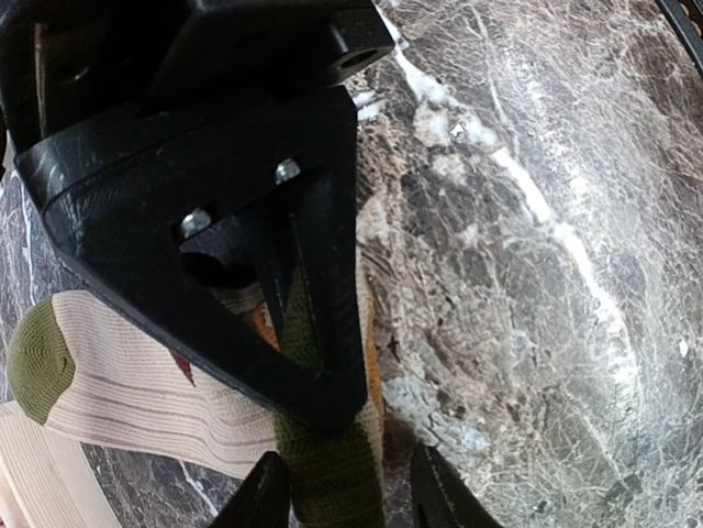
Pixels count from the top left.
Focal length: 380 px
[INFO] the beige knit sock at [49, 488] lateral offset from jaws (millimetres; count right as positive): -161
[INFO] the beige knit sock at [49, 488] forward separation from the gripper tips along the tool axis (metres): 0.012
